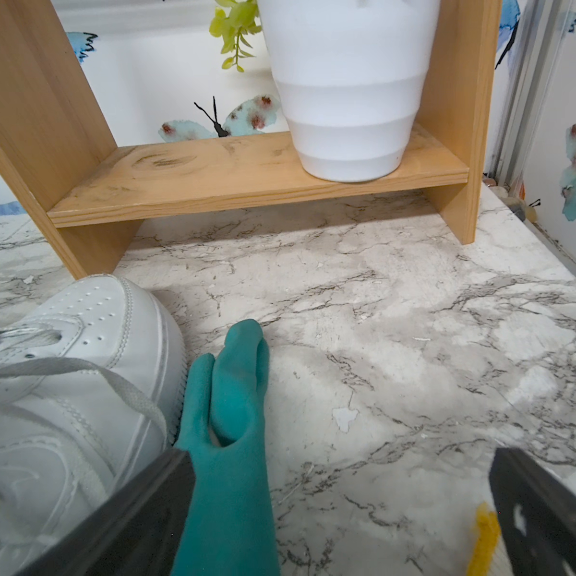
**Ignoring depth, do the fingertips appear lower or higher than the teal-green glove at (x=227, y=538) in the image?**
higher

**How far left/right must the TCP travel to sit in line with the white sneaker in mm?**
left by 114 millimetres

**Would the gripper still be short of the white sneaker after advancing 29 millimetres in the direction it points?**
no

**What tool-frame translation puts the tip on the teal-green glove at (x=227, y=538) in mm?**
left by 43 millimetres, down by 53 millimetres, forward by 9 millimetres

